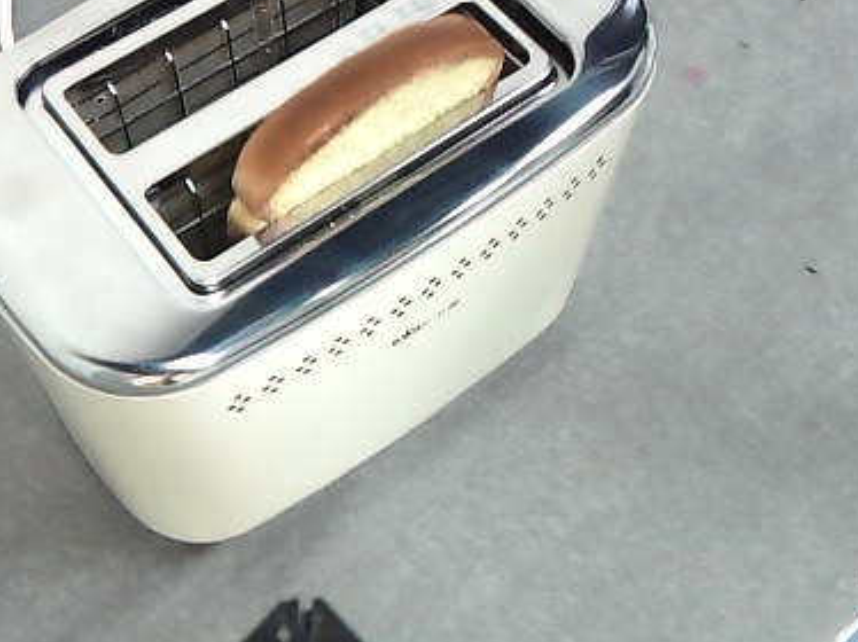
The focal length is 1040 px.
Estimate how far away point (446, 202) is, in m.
0.338
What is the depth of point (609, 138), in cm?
36.9
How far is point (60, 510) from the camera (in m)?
0.490
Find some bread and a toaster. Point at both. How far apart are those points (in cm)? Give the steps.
Bread: at (430, 76), depth ~ 32.7 cm
Toaster: at (225, 370), depth ~ 32.2 cm
Offset in the image plane ~ 11.2 cm
Depth offset = 32.7 - 32.2 = 0.5 cm
Straight-line distance = sqrt(offset in the image plane**2 + depth offset**2) = sqrt(11.2**2 + 0.5**2) = 11.2 cm
